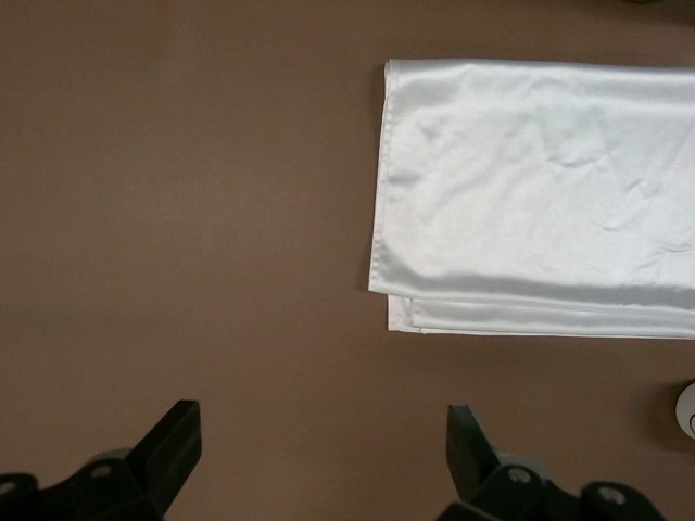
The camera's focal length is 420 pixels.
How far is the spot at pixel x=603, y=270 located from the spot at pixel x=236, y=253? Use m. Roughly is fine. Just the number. 0.50
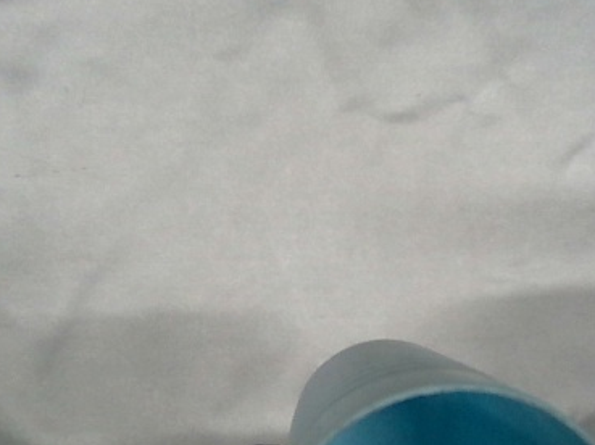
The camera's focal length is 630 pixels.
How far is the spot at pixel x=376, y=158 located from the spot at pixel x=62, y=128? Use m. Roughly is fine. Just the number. 0.16
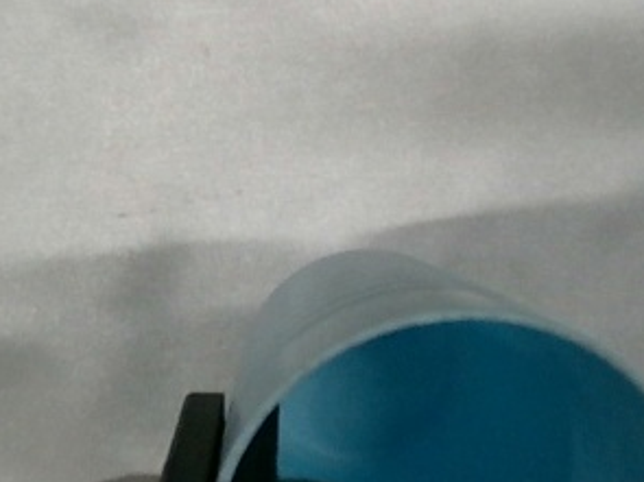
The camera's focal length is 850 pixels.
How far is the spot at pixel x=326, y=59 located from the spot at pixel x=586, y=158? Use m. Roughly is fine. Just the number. 0.08
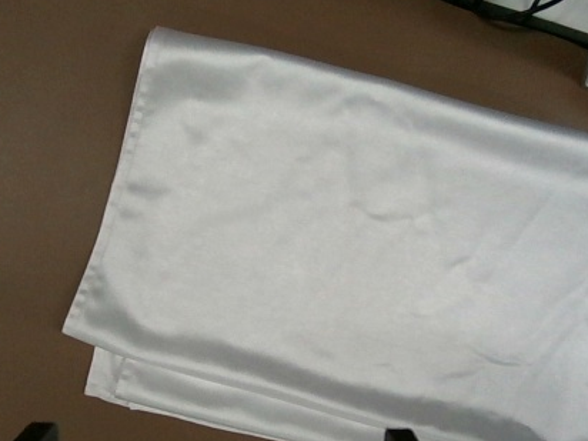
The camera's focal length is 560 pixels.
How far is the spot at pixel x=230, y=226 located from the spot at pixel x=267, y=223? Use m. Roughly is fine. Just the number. 0.04
